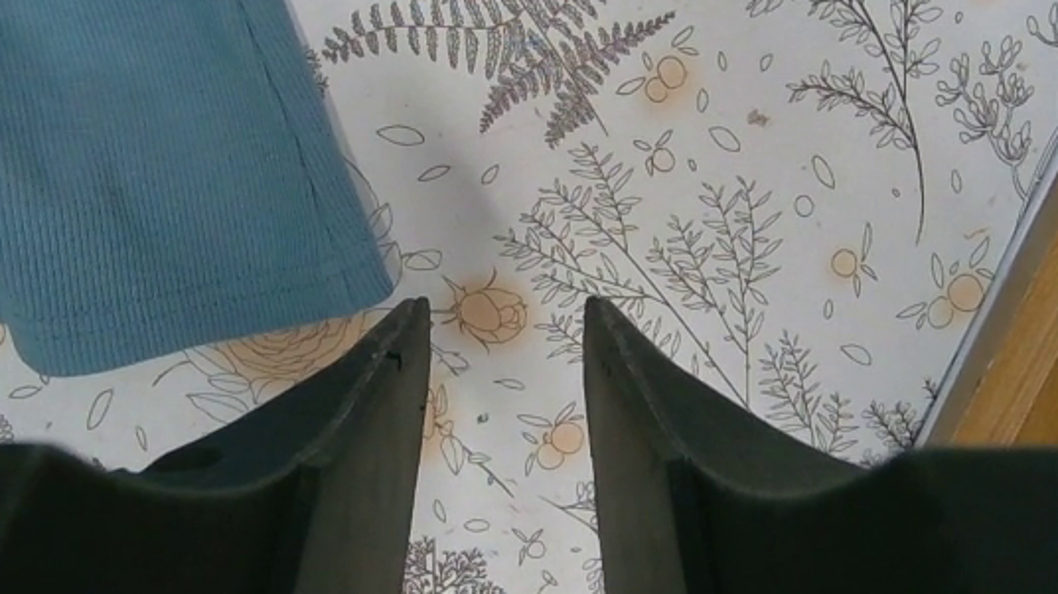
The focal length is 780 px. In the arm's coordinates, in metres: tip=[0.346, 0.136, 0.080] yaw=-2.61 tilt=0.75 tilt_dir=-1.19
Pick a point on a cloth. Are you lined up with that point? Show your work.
Cloth: pixel (113, 176)
Where the gripper would land, going straight down: (474, 252)
Error right in the picture: about -0.089 m
Error up in the picture: about 0.024 m
Picture right, in the arm's axes = (cos(yaw), sin(yaw)) = (cos(-2.61), sin(-2.61)) = (-0.862, -0.507)
Picture up, in the arm's axes = (-sin(yaw), cos(yaw)) = (0.507, -0.862)
Move = error right * picture right + error up * picture up = -0.089 * (-0.862, -0.507) + 0.024 * (0.507, -0.862) = (0.089, 0.024) m
New position = tip + move = (0.346, 0.136) + (0.089, 0.024) = (0.435, 0.160) m
Length of the move = sqrt(0.089^2 + 0.024^2) = 0.092 m
Lined up (within 0.02 m)? 0.092 >= 0.02, so no
